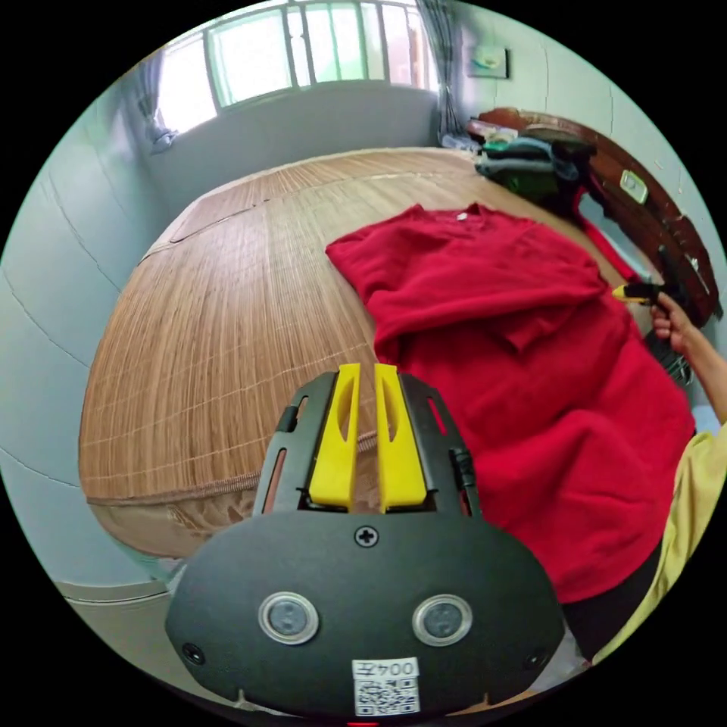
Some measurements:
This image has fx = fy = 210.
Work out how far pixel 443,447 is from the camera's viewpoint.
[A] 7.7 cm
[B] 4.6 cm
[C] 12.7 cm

[A]

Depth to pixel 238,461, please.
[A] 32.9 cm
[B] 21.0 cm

[B]

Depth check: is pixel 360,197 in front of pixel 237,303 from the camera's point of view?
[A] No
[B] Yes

[A]

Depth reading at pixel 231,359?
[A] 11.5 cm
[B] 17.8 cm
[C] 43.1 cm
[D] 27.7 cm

[D]

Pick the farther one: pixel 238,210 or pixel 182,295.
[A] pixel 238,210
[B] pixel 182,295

[A]

